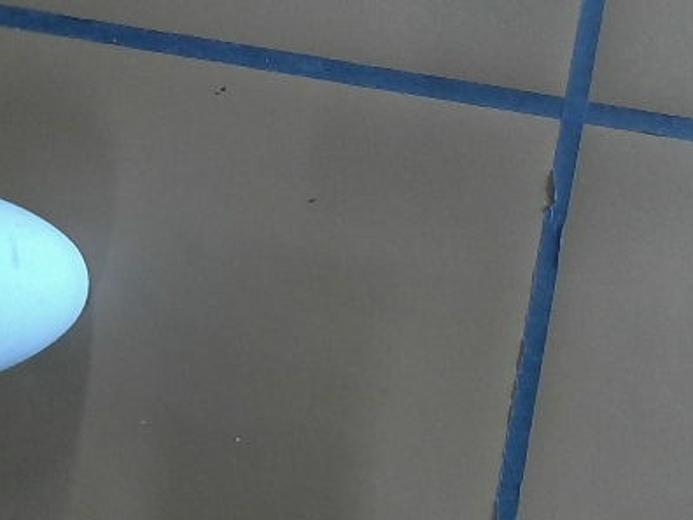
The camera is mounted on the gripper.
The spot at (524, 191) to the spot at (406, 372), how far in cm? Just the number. 9.6
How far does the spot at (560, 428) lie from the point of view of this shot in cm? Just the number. 35.2
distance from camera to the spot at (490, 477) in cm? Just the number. 35.5
